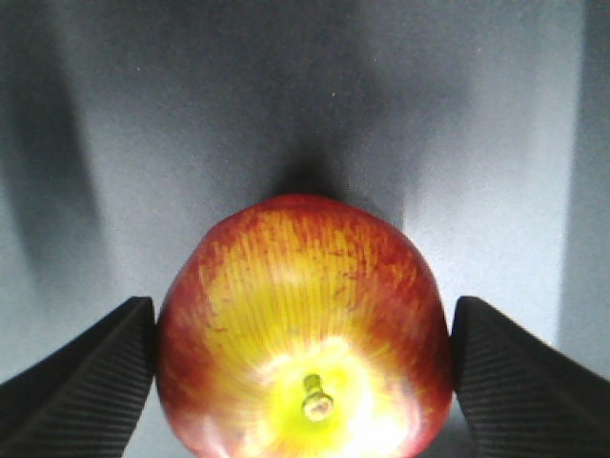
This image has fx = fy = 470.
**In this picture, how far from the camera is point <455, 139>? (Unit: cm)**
16.5 centimetres.

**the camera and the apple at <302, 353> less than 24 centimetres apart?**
Yes.

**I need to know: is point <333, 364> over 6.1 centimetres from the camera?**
Yes.

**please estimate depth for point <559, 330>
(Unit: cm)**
18.6 centimetres.

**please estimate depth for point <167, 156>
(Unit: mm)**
171 millimetres.

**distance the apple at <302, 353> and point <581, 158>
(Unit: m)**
0.126 metres.

